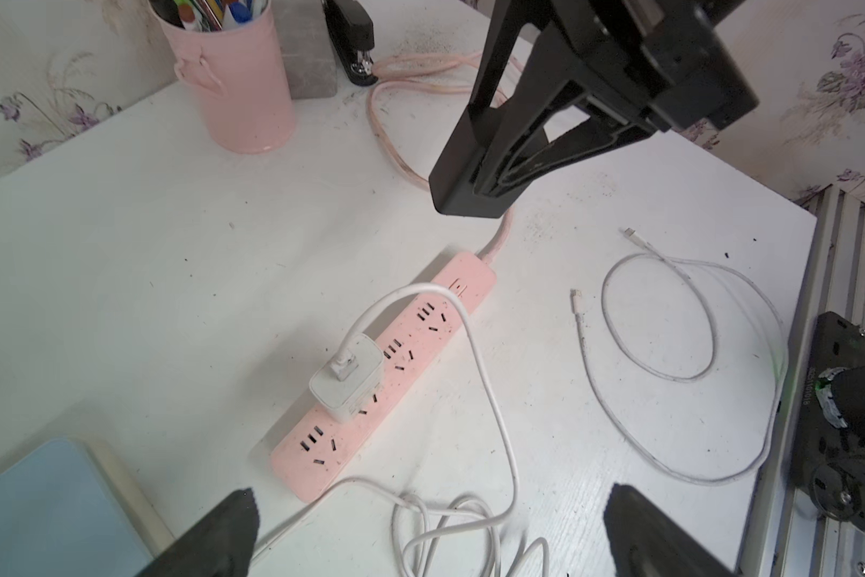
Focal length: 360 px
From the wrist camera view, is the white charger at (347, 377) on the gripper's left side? yes
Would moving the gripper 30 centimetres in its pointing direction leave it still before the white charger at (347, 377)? no
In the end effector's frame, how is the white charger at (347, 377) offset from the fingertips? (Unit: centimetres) It's 5.3 centimetres left, 4.9 centimetres down and 11.4 centimetres forward in the gripper's frame.
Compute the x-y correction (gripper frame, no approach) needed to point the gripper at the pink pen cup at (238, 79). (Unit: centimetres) In the gripper frame, pointing the fingers straight at the pink pen cup at (238, 79) calls for a shift of 17.3 centimetres left and 10.8 centimetres up.
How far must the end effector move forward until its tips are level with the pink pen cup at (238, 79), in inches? 12.0 inches or so.
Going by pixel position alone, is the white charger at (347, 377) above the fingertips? Yes.
